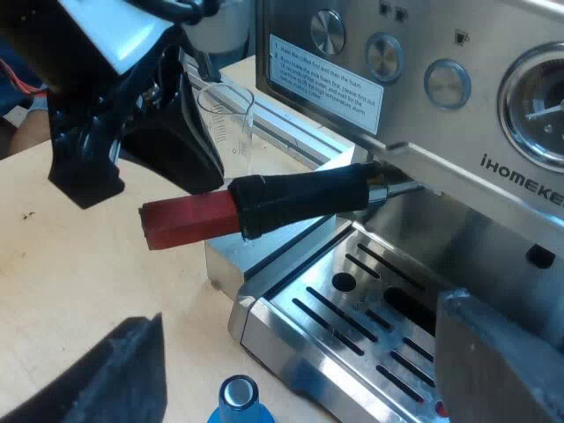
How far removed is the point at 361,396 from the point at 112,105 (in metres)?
0.240

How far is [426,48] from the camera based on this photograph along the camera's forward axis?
0.209 m

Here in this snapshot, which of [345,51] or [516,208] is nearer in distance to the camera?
[516,208]

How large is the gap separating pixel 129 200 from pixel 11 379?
21.0cm

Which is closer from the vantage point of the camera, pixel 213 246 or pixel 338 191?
pixel 338 191

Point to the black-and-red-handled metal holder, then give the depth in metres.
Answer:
[304, 201], 0.282 metres

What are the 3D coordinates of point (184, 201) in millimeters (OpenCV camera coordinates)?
(-54, -11, 278)

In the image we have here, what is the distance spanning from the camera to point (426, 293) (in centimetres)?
41.4

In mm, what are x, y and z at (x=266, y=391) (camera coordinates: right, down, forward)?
(-18, 130, 413)

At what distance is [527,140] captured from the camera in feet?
0.659

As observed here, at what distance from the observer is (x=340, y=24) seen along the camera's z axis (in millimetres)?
232

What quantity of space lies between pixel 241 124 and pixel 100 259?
181mm

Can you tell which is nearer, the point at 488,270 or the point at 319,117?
the point at 319,117

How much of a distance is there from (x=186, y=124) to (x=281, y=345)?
186 millimetres

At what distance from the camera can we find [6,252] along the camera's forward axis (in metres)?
0.502

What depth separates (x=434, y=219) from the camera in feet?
1.317

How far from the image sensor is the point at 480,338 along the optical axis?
3.66 inches

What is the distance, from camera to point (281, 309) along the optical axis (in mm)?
398
